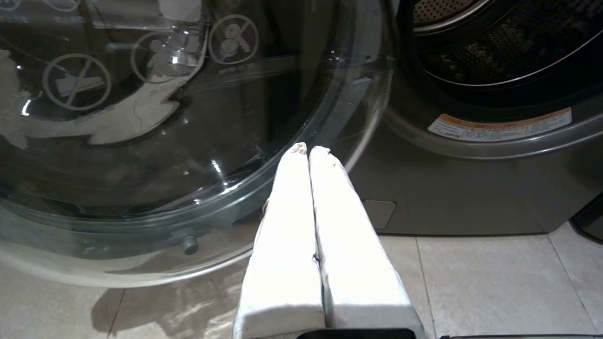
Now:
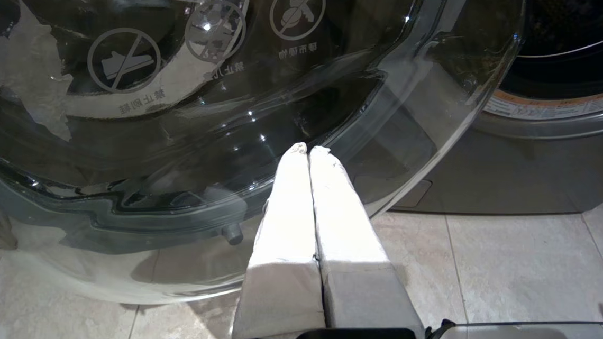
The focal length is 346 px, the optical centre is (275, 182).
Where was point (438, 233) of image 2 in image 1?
[408, 254]
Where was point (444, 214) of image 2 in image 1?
[415, 236]
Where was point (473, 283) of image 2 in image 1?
[443, 303]
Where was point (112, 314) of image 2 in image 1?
[84, 337]
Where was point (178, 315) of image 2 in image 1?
[150, 337]
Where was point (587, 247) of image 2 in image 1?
[555, 266]
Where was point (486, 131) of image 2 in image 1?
[438, 153]
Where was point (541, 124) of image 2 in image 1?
[490, 145]
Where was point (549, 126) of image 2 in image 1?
[498, 148]
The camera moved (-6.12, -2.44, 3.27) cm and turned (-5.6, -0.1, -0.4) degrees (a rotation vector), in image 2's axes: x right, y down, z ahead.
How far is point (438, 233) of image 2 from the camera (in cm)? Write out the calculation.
In image 1: (408, 254)
Lens distortion: small
With the camera's turn undone = (408, 254) rotated by (5.6, 0.1, 0.4) degrees = (406, 220)
Disparity in x = 406 - 438 = -32 px
Pixels from centre = 406 - 275 = 131 px
Depth = (focal length · move right - pixels from centre · move ahead) / disparity = (346 · (-6.12) - 131 · 3.27) / (-32) = (-2117.52 - 428.37) / (-32) = -2545.89 / (-32) = 79.6 cm
